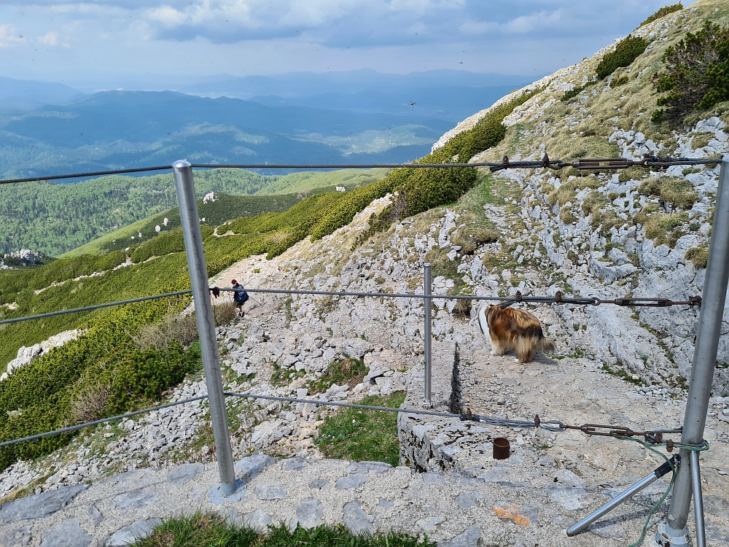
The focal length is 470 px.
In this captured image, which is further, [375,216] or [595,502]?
[375,216]

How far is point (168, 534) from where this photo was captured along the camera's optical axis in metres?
3.11

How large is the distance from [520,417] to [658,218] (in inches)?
205

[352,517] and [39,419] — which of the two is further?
[39,419]

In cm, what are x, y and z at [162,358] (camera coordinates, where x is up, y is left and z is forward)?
(-194, 462, 1081)

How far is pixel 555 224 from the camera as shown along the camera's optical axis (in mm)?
11320

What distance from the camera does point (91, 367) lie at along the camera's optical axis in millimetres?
12164

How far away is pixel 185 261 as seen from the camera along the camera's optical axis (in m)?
26.0

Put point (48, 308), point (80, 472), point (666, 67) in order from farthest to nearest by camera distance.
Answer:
point (48, 308)
point (666, 67)
point (80, 472)

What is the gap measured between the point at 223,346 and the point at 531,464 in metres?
8.69

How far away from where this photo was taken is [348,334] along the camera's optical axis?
10.9 metres

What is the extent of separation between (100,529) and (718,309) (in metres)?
4.06

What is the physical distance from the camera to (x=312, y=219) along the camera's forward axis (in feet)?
73.4

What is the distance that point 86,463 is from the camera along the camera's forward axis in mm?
8117

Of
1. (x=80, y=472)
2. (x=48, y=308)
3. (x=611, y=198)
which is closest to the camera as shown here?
(x=80, y=472)

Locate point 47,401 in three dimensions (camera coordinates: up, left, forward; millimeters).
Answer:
(-3157, 7816, 11672)

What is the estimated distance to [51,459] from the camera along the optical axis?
8875 millimetres

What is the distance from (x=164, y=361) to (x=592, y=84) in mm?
19157

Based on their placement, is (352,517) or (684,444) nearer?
(684,444)

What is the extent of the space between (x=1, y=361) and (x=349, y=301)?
717 inches

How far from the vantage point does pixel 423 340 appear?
9.62 meters

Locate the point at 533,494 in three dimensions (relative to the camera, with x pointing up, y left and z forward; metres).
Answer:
(-1.63, -1.25, 3.48)

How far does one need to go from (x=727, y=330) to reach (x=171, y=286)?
18.5 m
